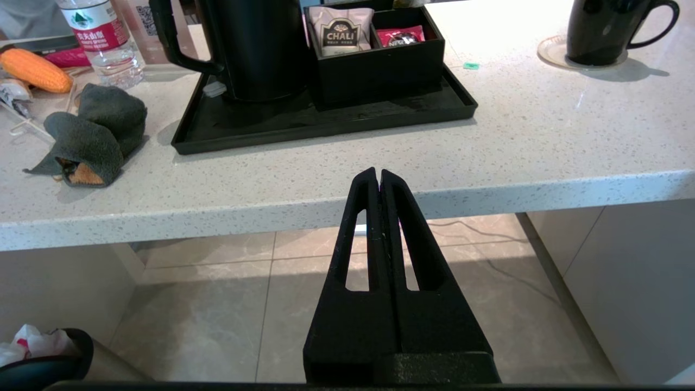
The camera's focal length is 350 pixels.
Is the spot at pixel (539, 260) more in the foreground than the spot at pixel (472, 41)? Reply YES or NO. NO
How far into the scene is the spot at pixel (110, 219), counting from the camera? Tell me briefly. 35.2 centimeters, roughly.
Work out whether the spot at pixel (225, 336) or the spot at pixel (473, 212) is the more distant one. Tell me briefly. The spot at pixel (225, 336).
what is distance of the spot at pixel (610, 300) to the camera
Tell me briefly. Looks like 94.0 centimeters.
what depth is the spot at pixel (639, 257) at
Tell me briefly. 81.8 centimeters or so.
